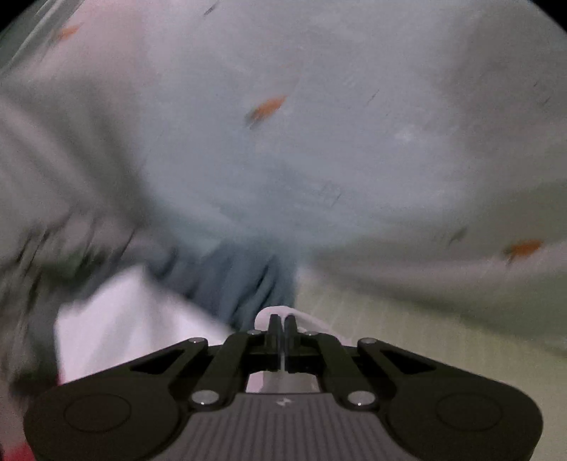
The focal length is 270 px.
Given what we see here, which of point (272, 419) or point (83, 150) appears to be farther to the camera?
point (83, 150)

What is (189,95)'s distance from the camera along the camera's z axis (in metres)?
0.388

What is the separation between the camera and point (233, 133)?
41.1 cm

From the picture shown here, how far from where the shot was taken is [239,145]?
418 mm

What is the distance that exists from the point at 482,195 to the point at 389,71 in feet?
0.694

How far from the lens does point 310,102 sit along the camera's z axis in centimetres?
34.1

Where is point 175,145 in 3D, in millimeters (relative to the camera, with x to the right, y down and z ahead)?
(-190, -203, 432)

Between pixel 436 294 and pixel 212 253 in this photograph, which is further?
pixel 212 253

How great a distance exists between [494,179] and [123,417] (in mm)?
417

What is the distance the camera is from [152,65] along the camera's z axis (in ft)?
1.170

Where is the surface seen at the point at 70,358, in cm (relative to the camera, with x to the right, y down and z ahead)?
(-23.4, 11.6, 21.2)

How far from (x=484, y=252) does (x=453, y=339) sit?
0.148m

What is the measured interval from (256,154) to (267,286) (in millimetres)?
219

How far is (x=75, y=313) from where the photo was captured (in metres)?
0.238

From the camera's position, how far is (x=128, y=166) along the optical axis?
17.45 inches

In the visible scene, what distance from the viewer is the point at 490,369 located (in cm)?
28.1

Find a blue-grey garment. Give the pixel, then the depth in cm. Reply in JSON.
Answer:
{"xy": [241, 279], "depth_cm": 43.3}
